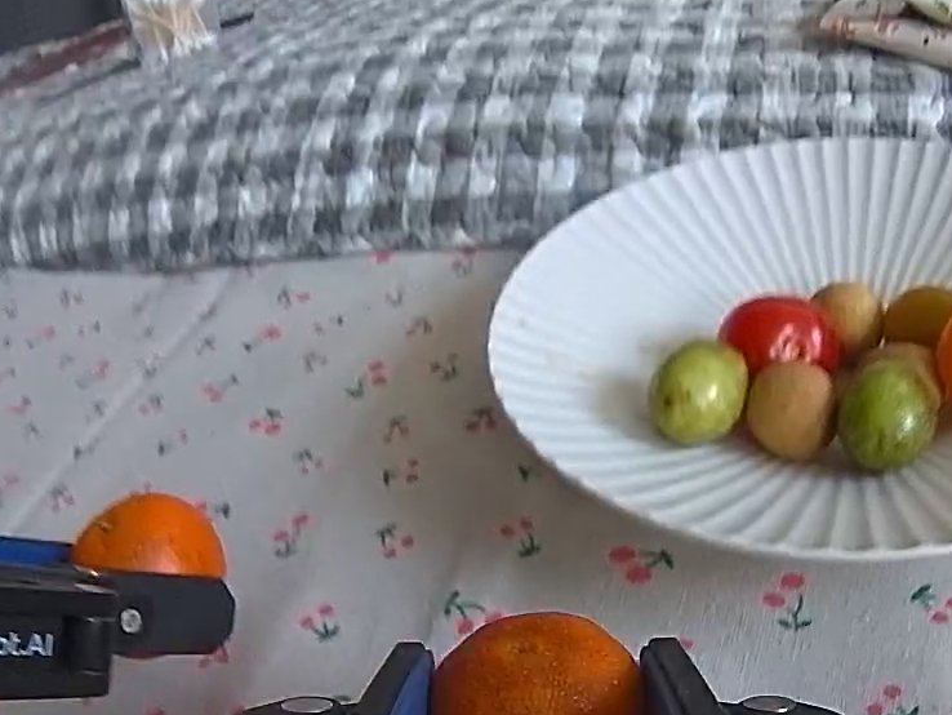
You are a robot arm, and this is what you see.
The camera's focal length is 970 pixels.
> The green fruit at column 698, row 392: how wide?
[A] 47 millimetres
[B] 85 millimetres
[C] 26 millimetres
[C]
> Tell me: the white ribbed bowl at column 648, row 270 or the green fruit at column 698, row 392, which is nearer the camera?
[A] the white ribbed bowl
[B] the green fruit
[B]
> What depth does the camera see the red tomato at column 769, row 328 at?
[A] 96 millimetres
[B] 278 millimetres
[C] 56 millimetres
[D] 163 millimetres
[B]
